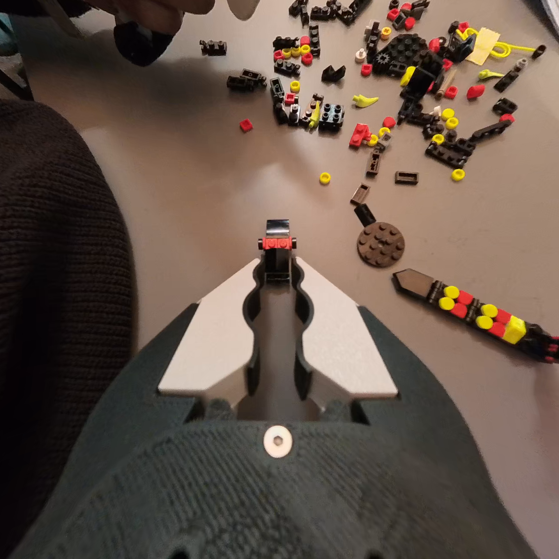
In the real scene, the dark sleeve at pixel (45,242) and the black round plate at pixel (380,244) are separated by 203mm, point to point.
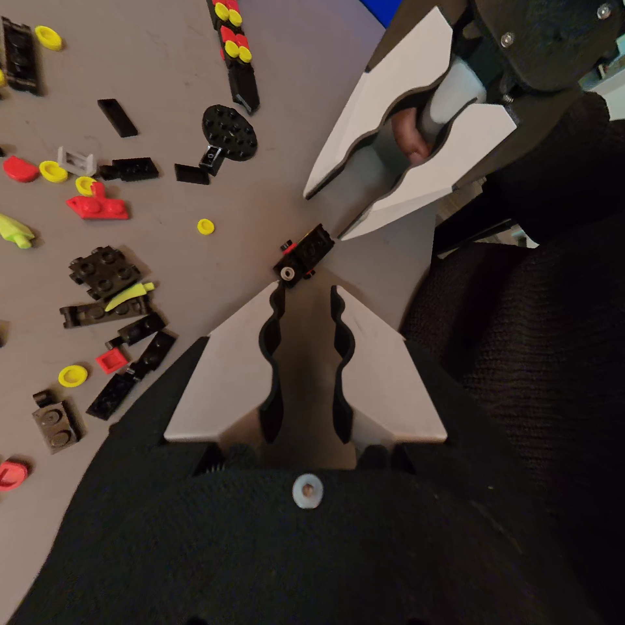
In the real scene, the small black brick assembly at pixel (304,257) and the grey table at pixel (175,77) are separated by 119mm, point to point.
